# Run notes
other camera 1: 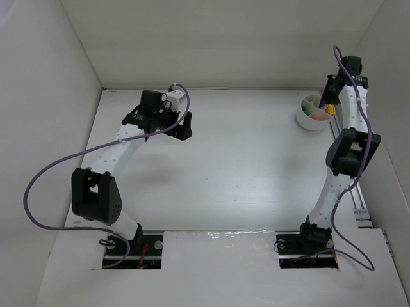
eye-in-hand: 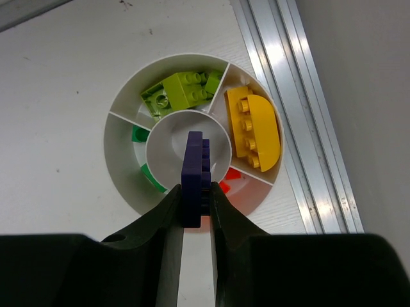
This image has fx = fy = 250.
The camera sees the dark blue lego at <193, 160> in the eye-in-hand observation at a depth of 6 in.
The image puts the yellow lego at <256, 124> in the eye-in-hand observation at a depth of 8 in.
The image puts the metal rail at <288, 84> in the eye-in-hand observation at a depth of 12 in.
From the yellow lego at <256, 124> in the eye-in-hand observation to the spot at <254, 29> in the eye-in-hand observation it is 6 in.
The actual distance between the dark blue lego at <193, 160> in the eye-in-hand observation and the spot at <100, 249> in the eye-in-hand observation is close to 4 in.
